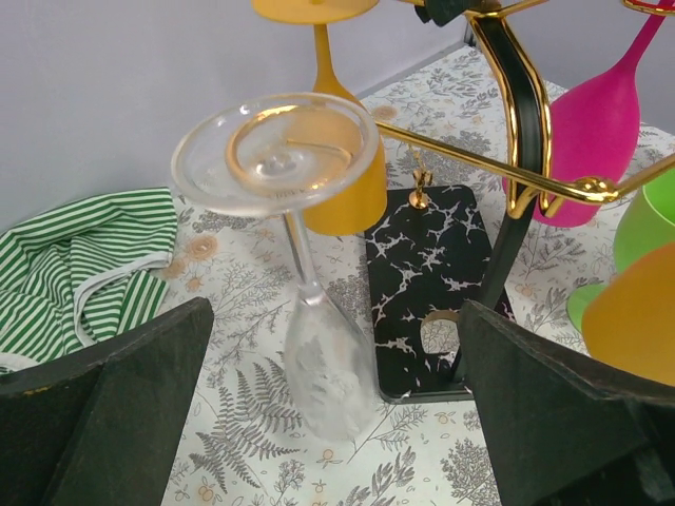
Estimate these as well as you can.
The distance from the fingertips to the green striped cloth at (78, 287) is 16.2 inches.
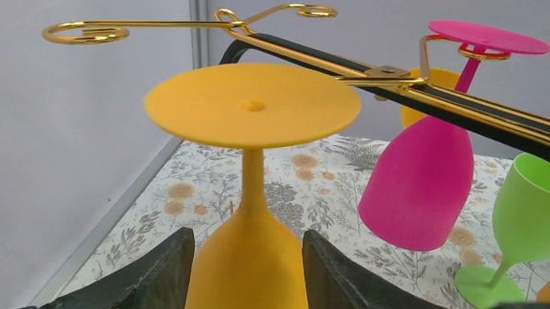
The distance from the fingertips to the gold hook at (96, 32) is 6.9 inches.
